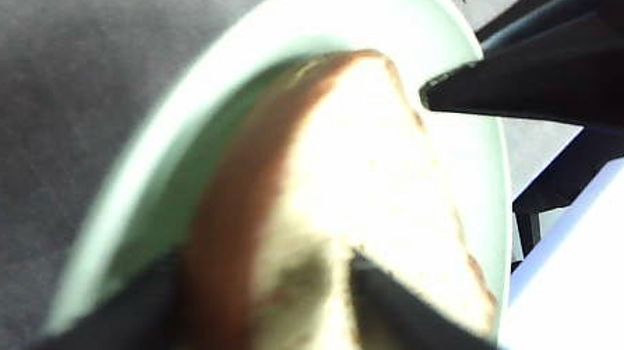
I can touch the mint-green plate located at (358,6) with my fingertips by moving 2 cm right, 5 cm up and 4 cm forward.
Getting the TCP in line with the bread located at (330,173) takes 1 cm right and 2 cm up.
